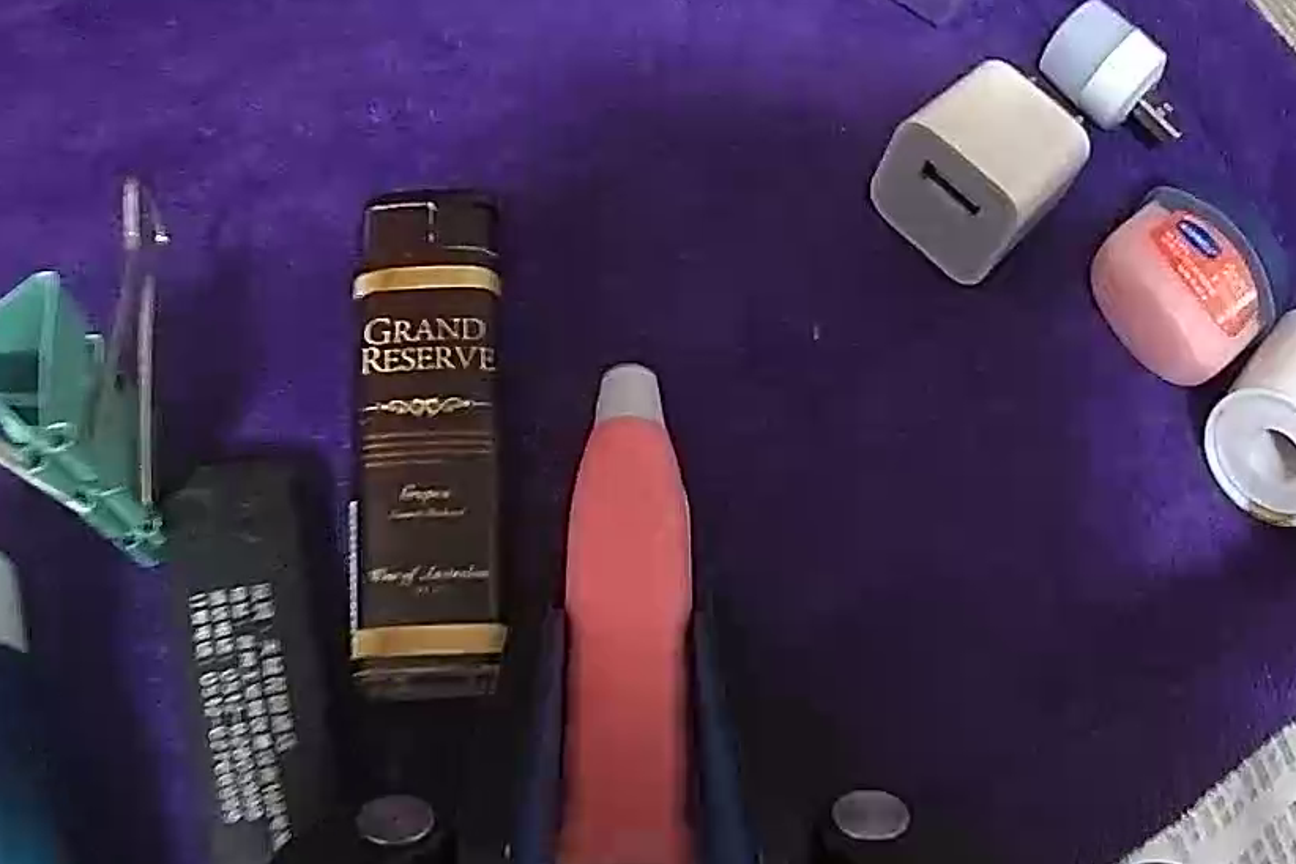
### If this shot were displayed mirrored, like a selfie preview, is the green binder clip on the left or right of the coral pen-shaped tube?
right

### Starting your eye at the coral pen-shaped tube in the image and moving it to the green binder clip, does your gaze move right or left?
left

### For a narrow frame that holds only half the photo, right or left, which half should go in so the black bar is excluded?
right

